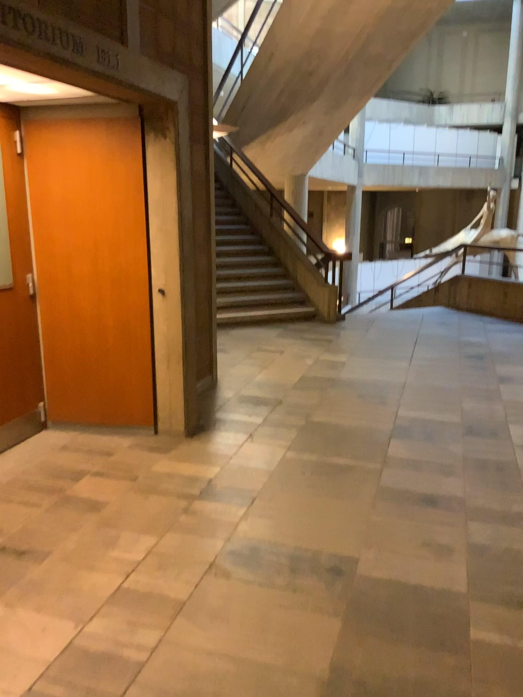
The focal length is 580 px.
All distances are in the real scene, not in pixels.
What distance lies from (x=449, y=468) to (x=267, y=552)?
55.2 inches

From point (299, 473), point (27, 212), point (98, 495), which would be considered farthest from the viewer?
point (27, 212)

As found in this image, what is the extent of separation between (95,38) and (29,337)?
1956 millimetres

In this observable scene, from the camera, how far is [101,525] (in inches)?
113

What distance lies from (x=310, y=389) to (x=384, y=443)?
1208mm

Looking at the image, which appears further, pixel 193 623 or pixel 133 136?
pixel 133 136

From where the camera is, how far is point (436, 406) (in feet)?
15.0

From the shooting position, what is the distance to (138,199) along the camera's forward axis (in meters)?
3.60

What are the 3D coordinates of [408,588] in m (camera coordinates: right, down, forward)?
(0.61, 1.01, 2.40)

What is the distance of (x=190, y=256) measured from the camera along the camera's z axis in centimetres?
375

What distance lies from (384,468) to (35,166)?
2.82m

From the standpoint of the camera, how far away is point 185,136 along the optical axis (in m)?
3.63

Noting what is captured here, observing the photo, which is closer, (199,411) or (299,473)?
(299,473)

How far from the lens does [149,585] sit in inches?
94.8

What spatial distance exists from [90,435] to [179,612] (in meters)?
1.95

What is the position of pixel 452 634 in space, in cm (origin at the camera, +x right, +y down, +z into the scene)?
(70, 107, 213)

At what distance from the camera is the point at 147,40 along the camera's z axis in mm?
3691

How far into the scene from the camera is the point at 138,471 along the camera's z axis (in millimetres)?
3469

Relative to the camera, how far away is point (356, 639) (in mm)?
2104

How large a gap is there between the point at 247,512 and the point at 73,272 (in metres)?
1.89

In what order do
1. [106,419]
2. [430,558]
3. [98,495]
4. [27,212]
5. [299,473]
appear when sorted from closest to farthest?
[430,558], [98,495], [299,473], [27,212], [106,419]

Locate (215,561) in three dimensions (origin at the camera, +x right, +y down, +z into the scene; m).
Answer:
(-0.20, 0.97, 2.58)

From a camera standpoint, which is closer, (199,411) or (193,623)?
(193,623)
